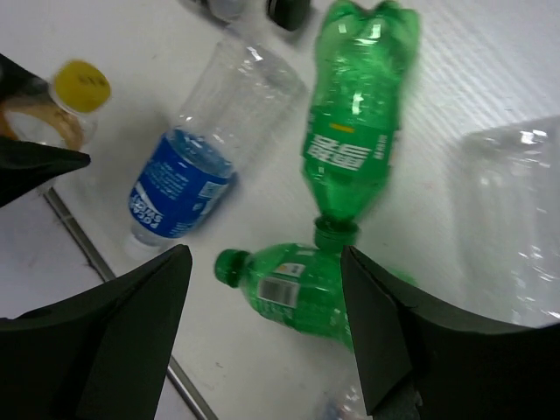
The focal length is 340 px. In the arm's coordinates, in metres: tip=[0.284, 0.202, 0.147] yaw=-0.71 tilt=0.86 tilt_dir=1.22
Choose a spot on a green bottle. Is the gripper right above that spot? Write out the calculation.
Green bottle: at (366, 47)
Where the gripper would land: (327, 224)
Offset right in the picture: about 0.029 m
Offset up in the picture: about 0.107 m
Picture right, in the arm's axes = (cos(yaw), sin(yaw)) = (cos(-0.71), sin(-0.71)) = (0.758, -0.652)
Picture up, in the arm's axes = (-sin(yaw), cos(yaw)) = (0.652, 0.758)
Move = offset right * picture right + offset up * picture up = 0.029 * (0.758, -0.652) + 0.107 * (0.652, 0.758) = (0.092, 0.062) m
Target = tip + move = (0.284, 0.202) + (0.092, 0.062) = (0.376, 0.264) m
Distance to move = sqrt(0.092^2 + 0.062^2) = 0.111 m
Lined up (within 0.02 m)? 0.111 >= 0.02, so no
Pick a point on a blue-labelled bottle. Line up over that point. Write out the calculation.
Blue-labelled bottle: at (246, 87)
Where the gripper would land: (327, 224)
Offset right in the picture: about -0.078 m
Offset up in the picture: about 0.109 m
Picture right, in the arm's axes = (cos(yaw), sin(yaw)) = (cos(-0.71), sin(-0.71)) = (0.758, -0.652)
Picture up, in the arm's axes = (-sin(yaw), cos(yaw)) = (0.652, 0.758)
Move = offset right * picture right + offset up * picture up = -0.078 * (0.758, -0.652) + 0.109 * (0.652, 0.758) = (0.012, 0.133) m
Target = tip + move = (0.284, 0.202) + (0.012, 0.133) = (0.296, 0.335) m
Distance to move = sqrt(0.012^2 + 0.133^2) = 0.134 m
Lined up before the move (within 0.02 m)? 0.134 >= 0.02, so no
